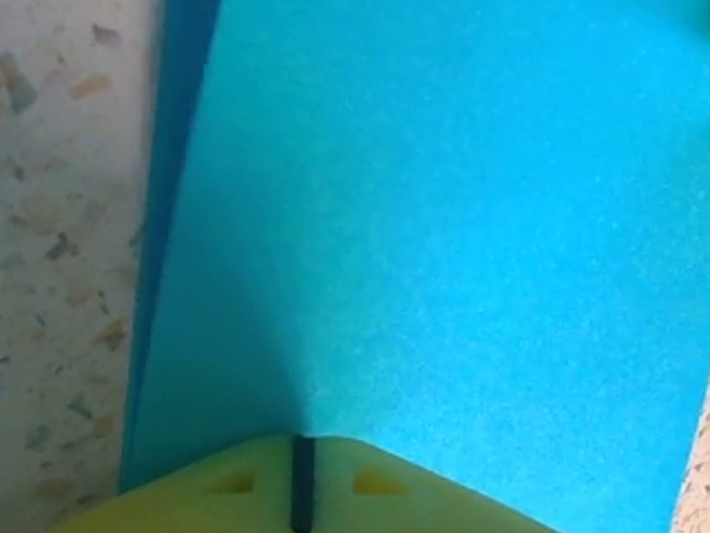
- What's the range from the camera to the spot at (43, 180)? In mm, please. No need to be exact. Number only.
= 68
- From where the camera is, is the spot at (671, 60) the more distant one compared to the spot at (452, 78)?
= Yes
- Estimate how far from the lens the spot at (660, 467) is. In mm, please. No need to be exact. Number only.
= 148
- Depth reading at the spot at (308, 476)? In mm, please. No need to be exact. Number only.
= 82
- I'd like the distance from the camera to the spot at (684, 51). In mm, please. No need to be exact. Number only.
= 111
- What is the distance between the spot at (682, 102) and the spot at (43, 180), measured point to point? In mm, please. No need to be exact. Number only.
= 84
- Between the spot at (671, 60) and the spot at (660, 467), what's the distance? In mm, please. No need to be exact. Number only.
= 70
